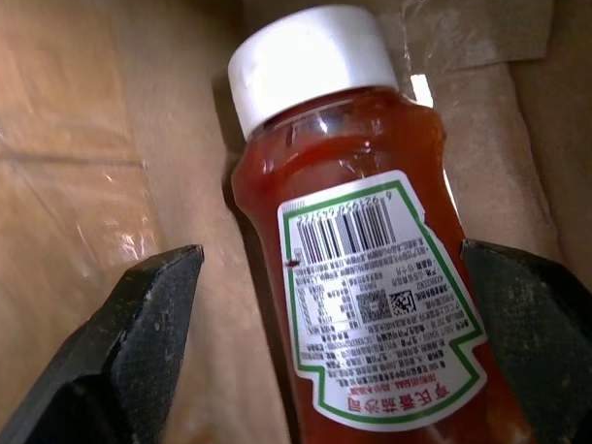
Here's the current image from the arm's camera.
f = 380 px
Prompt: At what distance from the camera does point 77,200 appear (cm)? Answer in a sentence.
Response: Point 77,200 sits 10.5 cm from the camera.

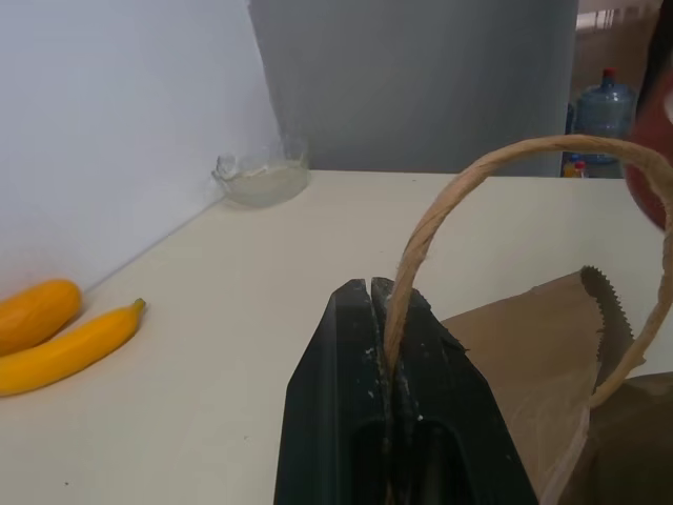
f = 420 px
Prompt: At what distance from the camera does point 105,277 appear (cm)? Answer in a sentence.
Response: Point 105,277 sits 58.7 cm from the camera.

